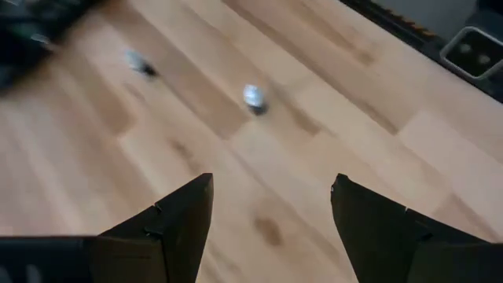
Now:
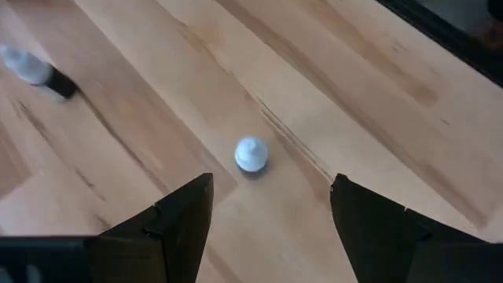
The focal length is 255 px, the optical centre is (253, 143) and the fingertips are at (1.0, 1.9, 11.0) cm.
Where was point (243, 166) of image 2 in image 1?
[251, 102]
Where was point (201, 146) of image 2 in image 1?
[230, 100]
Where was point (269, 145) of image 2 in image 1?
[268, 95]
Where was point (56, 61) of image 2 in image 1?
[142, 56]
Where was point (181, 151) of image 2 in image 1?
[218, 103]
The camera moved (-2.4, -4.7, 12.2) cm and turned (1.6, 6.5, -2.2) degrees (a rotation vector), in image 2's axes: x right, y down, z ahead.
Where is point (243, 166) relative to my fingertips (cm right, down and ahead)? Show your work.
Same point in image 1: (251, 102)
Lens distortion: small
Without the rotation = (251, 102) rotated by (-1.6, -6.5, 2.2) degrees = (223, 108)
Disparity in y = 108 - 166 = -58 px
Pixels from centre = 108 - 143 = -35 px
Depth = (focal length × move down - pixels from centre × move ahead) / disparity = (255 × (-4.7) - (-35) × 12.2) / (-58) = (-1198.5 - (-427)) / (-58) = -771.5 / (-58) = 13.3 cm
Right of the camera = (x - centre x) × depth / focal length = (243 - 253) × 13.3 / 255 = -0.5 cm
Down from the camera = (y - centre y) × depth / focal length = (166 - 143) × 13.3 / 255 = 1.2 cm
Offset = (right, down, depth) - fingertips = (-0.5, 1.2, 13.3) - (1.0, 1.9, 11.0) = (-1.5, -0.7, 2.3) cm
Between the fingers? no
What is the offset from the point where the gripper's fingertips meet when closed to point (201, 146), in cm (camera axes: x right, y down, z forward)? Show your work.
Same point in image 1: (230, 100)
Lens distortion: small
Without the rotation = (230, 100) rotated by (-1.6, -6.5, 2.2) degrees = (202, 105)
Disparity in y = 105 - 146 = -41 px
Pixels from centre = 105 - 143 = -38 px
Depth = (focal length × move down - pixels from centre × move ahead) / disparity = (255 × (-4.7) - (-38) × 12.2) / (-41) = (-1198.5 - (-463.6)) / (-41) = -734.9 / (-41) = 17.9 cm
Right of the camera = (x - centre x) × depth / focal length = (201 - 253) × 17.9 / 255 = -3.7 cm
Down from the camera = (y - centre y) × depth / focal length = (146 - 143) × 17.9 / 255 = 0.2 cm
Offset = (right, down, depth) - fingertips = (-3.7, 0.2, 17.9) - (1.0, 1.9, 11.0) = (-4.7, -1.7, 6.9) cm
Between the fingers? no
